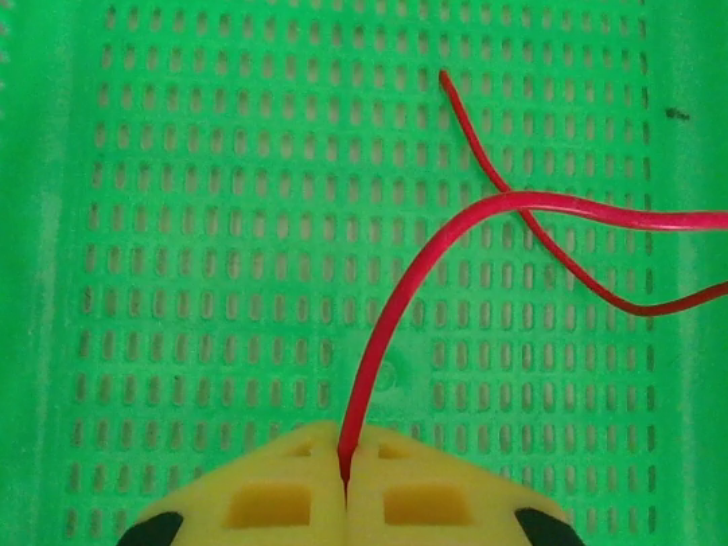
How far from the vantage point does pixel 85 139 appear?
14.2 centimetres

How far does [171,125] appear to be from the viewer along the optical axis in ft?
0.480

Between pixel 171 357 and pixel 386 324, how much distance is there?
0.084m

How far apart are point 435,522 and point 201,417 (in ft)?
0.286

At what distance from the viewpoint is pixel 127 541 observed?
0.190 feet

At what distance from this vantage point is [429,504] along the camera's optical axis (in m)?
0.074

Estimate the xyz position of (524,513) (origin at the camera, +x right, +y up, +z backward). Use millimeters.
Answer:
(19, -29, -64)

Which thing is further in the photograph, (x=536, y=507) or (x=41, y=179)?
(x=41, y=179)

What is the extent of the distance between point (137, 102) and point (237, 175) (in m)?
0.035

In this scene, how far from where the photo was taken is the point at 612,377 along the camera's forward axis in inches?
6.32

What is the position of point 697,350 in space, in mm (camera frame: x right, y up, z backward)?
(99, -23, -160)

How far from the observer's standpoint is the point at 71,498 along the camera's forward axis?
0.446ft

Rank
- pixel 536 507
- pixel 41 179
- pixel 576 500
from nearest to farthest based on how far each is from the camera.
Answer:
pixel 536 507 → pixel 41 179 → pixel 576 500

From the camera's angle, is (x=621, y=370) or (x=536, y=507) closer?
(x=536, y=507)

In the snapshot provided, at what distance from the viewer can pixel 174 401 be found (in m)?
0.142

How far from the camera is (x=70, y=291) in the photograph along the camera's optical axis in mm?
139

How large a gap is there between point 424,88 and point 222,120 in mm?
61
